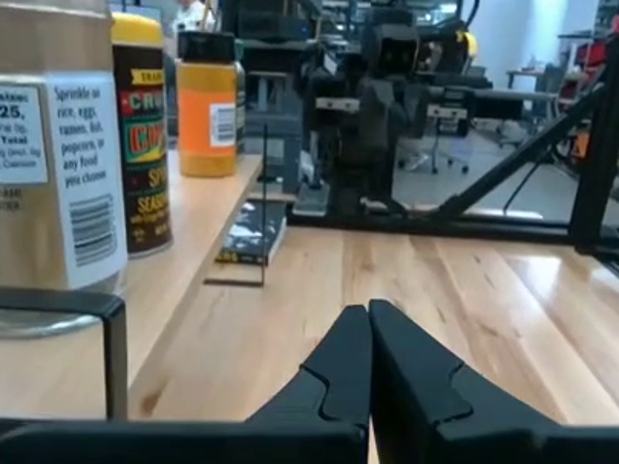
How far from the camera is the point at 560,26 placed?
4554 millimetres

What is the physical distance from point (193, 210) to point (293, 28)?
85.6cm

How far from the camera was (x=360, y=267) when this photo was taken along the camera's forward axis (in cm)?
63.5

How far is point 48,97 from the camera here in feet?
0.509

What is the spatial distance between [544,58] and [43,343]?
532.0cm

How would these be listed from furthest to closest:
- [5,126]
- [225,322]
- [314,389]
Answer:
[225,322]
[5,126]
[314,389]

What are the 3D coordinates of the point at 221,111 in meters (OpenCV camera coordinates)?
(-0.071, -0.097, 0.403)

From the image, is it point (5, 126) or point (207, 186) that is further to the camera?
point (207, 186)

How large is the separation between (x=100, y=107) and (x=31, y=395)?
94mm

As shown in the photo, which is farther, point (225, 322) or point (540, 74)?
point (540, 74)

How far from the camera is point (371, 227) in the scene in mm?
777

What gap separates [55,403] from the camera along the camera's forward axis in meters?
0.143

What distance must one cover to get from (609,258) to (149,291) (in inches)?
32.91

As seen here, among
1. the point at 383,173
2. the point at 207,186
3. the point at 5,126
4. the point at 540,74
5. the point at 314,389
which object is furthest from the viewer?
the point at 540,74

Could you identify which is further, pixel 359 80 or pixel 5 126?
pixel 359 80

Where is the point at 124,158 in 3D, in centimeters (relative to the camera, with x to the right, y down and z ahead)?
(-8.5, -3.4, 23.2)

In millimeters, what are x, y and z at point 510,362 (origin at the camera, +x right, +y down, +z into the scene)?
(184, 119, 444)

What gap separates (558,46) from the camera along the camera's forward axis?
4600mm

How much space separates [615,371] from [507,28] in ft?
16.208

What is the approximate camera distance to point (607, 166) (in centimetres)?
77.1

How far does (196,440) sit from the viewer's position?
35 millimetres

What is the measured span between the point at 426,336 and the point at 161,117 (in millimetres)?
203

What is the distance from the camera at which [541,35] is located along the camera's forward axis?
4.608 meters
